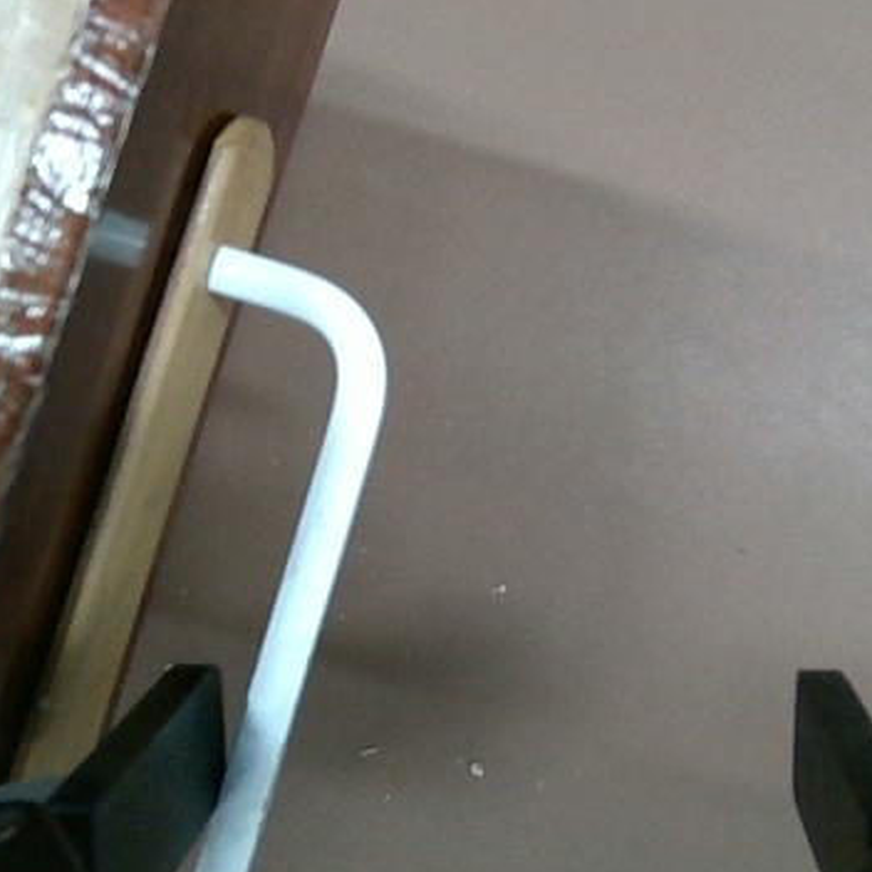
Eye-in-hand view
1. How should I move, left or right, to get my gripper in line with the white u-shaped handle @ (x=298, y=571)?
left
